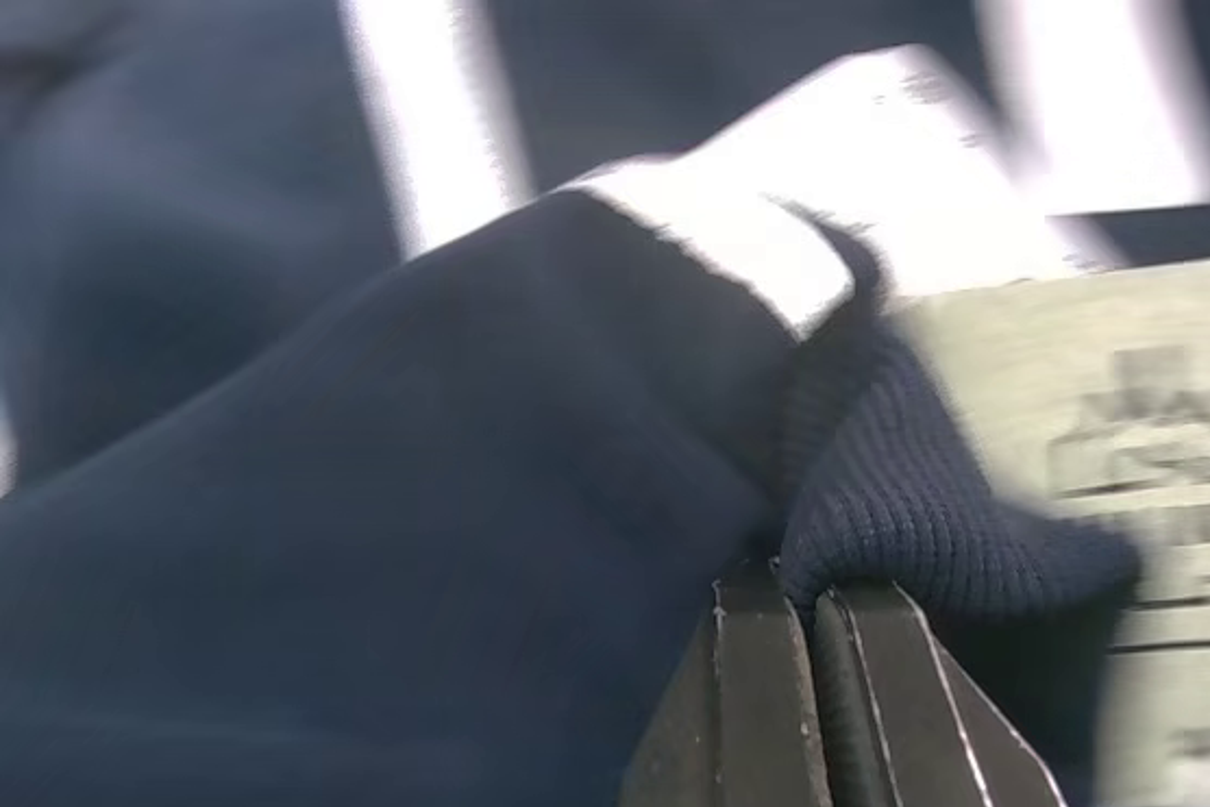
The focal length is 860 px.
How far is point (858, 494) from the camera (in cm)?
8.9
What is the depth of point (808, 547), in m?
0.086
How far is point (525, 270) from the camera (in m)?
0.109
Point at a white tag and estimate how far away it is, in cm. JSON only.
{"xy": [882, 146], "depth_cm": 12.6}
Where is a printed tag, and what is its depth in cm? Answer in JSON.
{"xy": [1191, 407], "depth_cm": 10.8}
